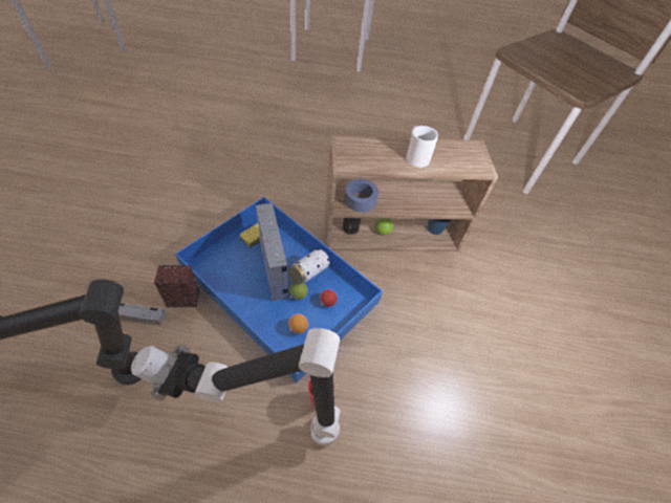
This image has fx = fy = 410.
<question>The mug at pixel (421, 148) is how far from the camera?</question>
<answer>About 1.23 m from the camera.</answer>
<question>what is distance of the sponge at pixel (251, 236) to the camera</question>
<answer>Looks like 1.53 m.</answer>
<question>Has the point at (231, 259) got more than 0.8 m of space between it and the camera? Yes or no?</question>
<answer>yes</answer>
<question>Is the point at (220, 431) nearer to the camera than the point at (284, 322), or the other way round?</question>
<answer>Should be the point at (220, 431).</answer>
